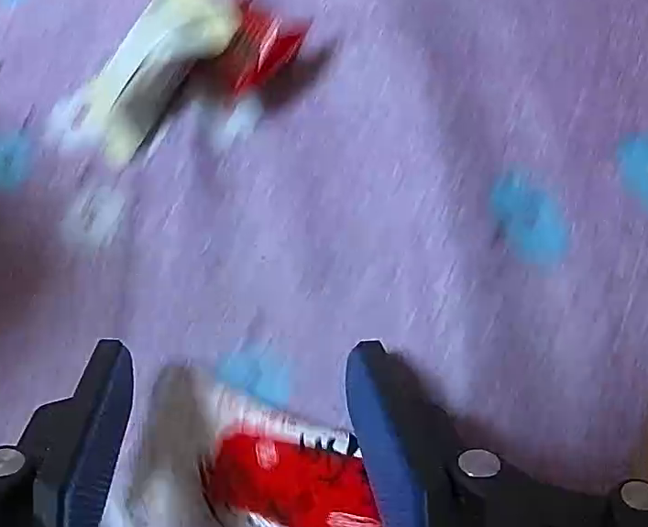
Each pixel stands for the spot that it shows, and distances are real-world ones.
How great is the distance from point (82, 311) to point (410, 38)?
120 mm

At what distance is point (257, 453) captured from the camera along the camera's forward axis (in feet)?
0.399

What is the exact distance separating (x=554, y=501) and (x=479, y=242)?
7.2 cm

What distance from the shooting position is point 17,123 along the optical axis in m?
0.165

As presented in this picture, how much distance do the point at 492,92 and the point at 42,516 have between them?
0.467ft

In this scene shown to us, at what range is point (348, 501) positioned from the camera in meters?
0.113

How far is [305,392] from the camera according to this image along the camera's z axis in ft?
0.425

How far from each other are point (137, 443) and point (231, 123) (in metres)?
0.090

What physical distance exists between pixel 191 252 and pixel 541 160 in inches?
3.73

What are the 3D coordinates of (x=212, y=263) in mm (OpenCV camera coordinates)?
(-28, 0, 142)

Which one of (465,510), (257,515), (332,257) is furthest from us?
(332,257)

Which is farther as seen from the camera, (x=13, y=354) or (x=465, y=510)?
(x=13, y=354)

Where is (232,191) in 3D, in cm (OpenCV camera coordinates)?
(-2.4, -1.9, 14.7)

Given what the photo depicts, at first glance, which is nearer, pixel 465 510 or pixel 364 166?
pixel 465 510

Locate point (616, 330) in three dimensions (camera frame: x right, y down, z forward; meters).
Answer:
(0.072, 0.018, 0.124)

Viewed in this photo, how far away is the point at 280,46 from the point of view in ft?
0.477

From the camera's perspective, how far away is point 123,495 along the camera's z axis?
0.126 m

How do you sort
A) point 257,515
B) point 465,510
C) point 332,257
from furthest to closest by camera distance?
point 332,257, point 257,515, point 465,510

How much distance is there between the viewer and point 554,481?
0.381 feet

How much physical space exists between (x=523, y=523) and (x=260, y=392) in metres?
0.075

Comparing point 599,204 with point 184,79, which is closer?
point 599,204

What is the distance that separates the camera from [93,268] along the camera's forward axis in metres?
0.146

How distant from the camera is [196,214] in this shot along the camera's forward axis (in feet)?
0.481
